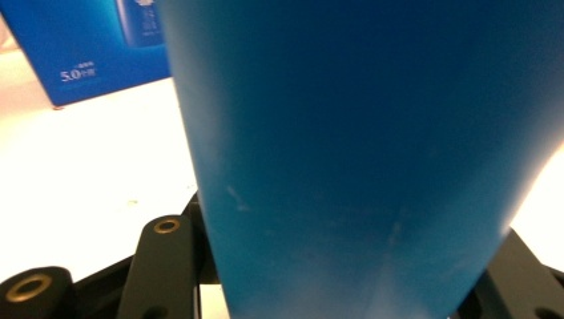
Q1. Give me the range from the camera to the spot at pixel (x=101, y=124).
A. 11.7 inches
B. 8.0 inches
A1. A

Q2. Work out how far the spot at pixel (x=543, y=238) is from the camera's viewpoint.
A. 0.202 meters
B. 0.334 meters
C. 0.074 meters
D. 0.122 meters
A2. A

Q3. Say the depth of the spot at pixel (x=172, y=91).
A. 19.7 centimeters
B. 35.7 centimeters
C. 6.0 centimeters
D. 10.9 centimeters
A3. B

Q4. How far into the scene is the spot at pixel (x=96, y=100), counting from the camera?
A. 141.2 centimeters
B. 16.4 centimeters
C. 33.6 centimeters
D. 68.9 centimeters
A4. C

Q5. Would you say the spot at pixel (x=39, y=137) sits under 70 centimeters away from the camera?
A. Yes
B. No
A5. A

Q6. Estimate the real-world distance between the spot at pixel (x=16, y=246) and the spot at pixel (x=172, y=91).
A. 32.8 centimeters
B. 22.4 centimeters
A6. B

